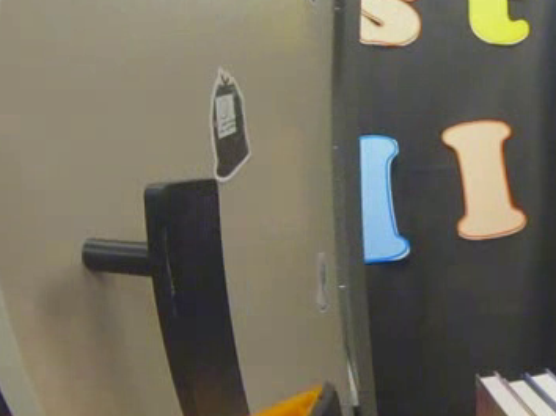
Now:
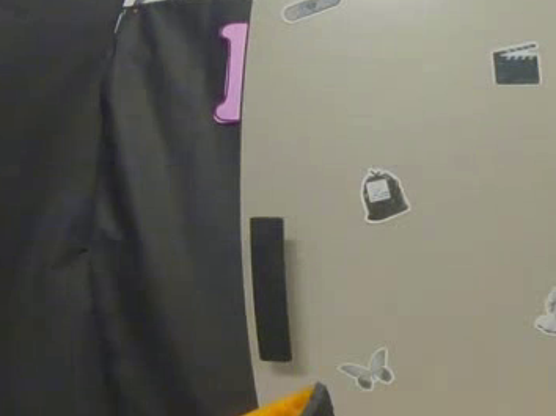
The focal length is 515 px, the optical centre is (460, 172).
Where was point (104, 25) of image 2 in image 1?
out of view
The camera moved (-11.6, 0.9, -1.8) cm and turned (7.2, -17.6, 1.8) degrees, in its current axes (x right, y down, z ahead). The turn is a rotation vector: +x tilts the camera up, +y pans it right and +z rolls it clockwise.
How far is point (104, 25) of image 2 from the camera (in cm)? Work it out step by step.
In image 1: out of view, so can't triangulate
Depth: about 107.3 cm
